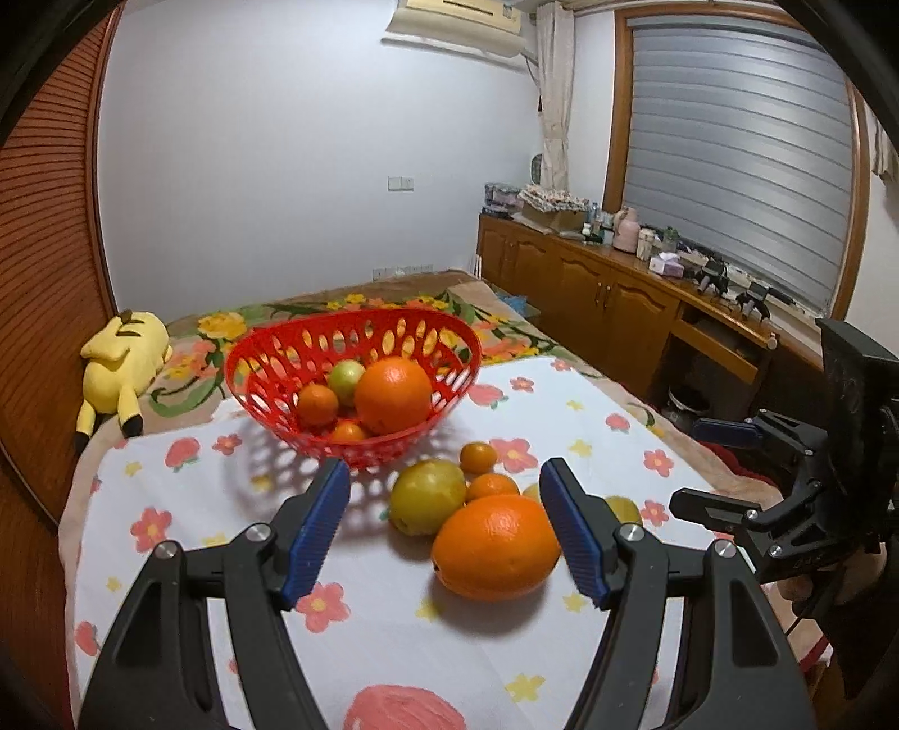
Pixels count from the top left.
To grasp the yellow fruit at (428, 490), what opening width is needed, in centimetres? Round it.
A gripper closing on the yellow fruit at (428, 490) needs an opening of about 6 cm.
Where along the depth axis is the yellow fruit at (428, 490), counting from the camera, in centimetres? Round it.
In camera coordinates, the yellow fruit at (428, 490) has a depth of 24 cm.
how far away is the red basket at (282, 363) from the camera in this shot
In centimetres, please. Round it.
Relative to the camera, the red basket at (282, 363) sits at a depth of 36 cm.
